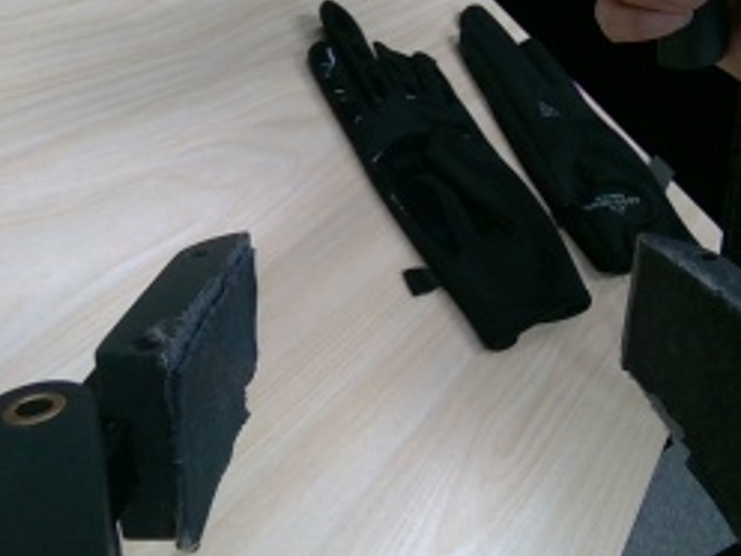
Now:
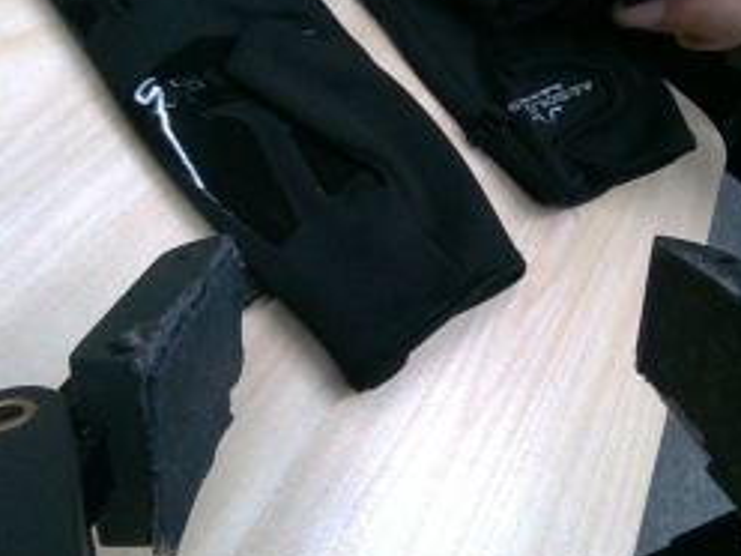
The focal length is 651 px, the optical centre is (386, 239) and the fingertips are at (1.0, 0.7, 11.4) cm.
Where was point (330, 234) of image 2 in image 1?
[478, 258]
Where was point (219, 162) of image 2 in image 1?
[418, 206]
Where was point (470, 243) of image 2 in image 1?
[558, 277]
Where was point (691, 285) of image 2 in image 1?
[673, 281]
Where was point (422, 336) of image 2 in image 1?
[528, 324]
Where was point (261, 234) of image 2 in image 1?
[442, 250]
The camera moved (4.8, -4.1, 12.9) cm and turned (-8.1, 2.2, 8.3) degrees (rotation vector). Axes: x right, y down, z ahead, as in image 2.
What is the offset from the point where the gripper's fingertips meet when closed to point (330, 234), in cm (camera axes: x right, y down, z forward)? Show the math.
Match in image 1: (478, 258)
Lens distortion: small
With the camera's turn undone = (478, 258) rotated by (8.1, -2.2, -8.3) degrees = (448, 154)
Parallax in x = 448 - 330 = 118 px
Pixels from centre = 448 - 386 = 62 px
Depth = (focal length × move right - pixels from centre × move ahead) / parallax = (651 × 4.8 - 62 × 12.9) / 118 = (3124.8 - 799.8) / 118 = 2325 / 118 = 19.7 cm
Right of the camera = (x - centre x) × depth / focal length = (330 - 386) × 19.7 / 651 = -1.7 cm
Down from the camera = (y - centre y) × depth / focal length = (234 - 239) × 19.7 / 651 = -0.2 cm
From the fingertips = (right, down, depth) - fingertips = (-1.7, -0.2, 19.7) - (1.0, 0.7, 11.4) = (-2.7, -0.9, 8.3) cm
Is that point where the fingertips would close? no
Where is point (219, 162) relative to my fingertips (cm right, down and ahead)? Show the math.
Match in image 1: (418, 206)
Lens distortion: small
With the camera's turn undone = (418, 206) rotated by (8.1, -2.2, -8.3) degrees = (381, 110)
Parallax in x = 381 - 219 = 162 px
Pixels from centre = 381 - 386 = -5 px
Depth = (focal length × move right - pixels from centre × move ahead) / parallax = (651 × 4.8 - (-5) × 12.9) / 162 = (3124.8 - (-64.5)) / 162 = 3189.3 / 162 = 19.7 cm
Right of the camera = (x - centre x) × depth / focal length = (219 - 386) × 19.7 / 651 = -5.1 cm
Down from the camera = (y - centre y) × depth / focal length = (162 - 239) × 19.7 / 651 = -2.3 cm
From the fingertips = (right, down, depth) - fingertips = (-5.1, -2.3, 19.7) - (1.0, 0.7, 11.4) = (-6.1, -3.0, 8.3) cm
Is that point where the fingertips would close? no
